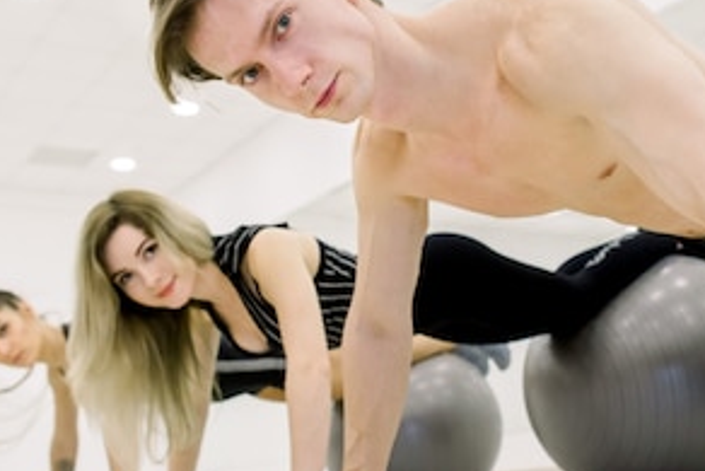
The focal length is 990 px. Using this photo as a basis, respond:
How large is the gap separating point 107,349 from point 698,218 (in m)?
1.83

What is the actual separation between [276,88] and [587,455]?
1601 mm

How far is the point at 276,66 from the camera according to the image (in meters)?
1.33

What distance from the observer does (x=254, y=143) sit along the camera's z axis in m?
8.39

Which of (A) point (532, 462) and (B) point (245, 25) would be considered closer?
(B) point (245, 25)

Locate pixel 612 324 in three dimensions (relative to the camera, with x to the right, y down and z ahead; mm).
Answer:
(654, 226, 2436)

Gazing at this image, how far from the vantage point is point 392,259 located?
169 cm

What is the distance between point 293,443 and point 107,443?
3.34 ft

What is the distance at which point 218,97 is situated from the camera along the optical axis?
7.28m

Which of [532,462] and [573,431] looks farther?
[532,462]

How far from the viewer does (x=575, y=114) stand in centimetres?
126

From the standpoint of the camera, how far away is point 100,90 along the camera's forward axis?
7190 mm

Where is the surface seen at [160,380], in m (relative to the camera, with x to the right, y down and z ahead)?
(-0.51, 0.39, 2.74)

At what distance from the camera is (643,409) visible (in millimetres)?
2390

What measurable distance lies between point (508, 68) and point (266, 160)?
6933mm

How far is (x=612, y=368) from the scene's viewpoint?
2406mm

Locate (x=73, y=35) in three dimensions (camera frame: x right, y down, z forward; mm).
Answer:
(-1707, -1242, 6386)

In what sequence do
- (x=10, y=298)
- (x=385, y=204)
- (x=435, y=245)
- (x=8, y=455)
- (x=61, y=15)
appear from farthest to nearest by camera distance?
1. (x=8, y=455)
2. (x=61, y=15)
3. (x=10, y=298)
4. (x=435, y=245)
5. (x=385, y=204)

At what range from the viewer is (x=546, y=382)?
2616 mm

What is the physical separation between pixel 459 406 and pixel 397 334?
66.8 inches

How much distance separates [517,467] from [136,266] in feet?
13.7

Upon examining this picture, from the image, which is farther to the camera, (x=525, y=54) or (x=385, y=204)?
(x=385, y=204)

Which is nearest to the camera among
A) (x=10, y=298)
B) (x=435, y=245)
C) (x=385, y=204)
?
(x=385, y=204)
